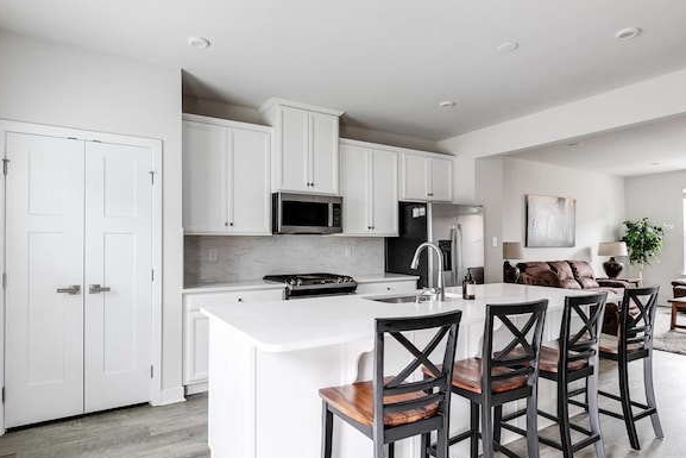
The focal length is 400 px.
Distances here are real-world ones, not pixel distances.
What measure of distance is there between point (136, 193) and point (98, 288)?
2.47 feet

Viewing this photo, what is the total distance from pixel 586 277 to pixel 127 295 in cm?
705

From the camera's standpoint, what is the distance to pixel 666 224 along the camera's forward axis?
8.20 m

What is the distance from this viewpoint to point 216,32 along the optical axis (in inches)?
106

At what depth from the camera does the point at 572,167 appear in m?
7.62

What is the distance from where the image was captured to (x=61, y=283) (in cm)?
276

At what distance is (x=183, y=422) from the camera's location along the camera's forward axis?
276 centimetres

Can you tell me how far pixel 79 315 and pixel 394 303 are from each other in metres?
2.23

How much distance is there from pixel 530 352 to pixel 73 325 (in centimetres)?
293

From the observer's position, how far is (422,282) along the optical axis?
458 centimetres

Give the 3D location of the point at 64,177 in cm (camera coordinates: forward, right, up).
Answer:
(279, -196, 36)

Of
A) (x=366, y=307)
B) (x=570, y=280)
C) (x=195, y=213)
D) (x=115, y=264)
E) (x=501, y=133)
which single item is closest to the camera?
(x=366, y=307)

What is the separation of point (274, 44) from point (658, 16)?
2.45 metres

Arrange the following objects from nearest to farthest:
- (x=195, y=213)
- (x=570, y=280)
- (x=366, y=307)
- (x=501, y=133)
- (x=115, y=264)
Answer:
(x=366, y=307) → (x=115, y=264) → (x=195, y=213) → (x=501, y=133) → (x=570, y=280)

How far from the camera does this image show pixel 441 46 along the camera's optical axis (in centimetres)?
295

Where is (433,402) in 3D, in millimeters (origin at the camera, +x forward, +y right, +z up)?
(1592, 353, -681)

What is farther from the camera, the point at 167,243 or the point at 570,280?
the point at 570,280

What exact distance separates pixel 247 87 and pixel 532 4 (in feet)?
7.55

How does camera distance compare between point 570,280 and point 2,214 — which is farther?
point 570,280

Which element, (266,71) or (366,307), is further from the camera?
(266,71)

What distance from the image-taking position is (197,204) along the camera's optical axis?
11.5 feet

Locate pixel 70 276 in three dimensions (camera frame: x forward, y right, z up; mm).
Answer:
(2796, -1930, -337)

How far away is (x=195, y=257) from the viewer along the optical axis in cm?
384
